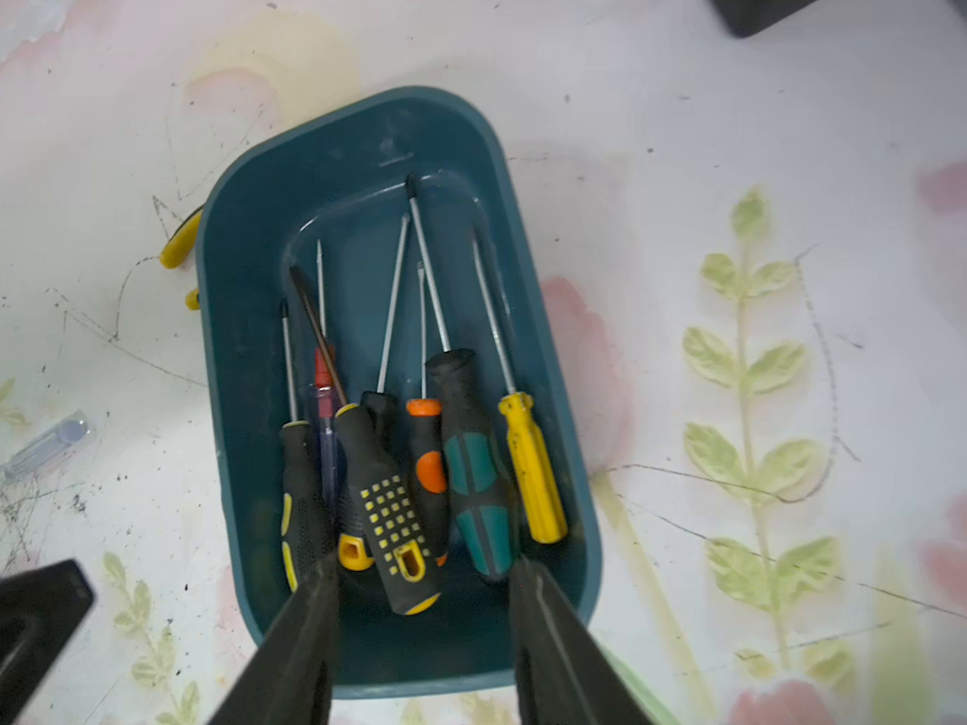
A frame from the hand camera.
- Relative to the gripper, where exactly is the teal storage box located at <335, 153>: left/right, above/below, ahead/behind?
- Left by 4.8 cm, up by 5.3 cm, forward by 20.6 cm
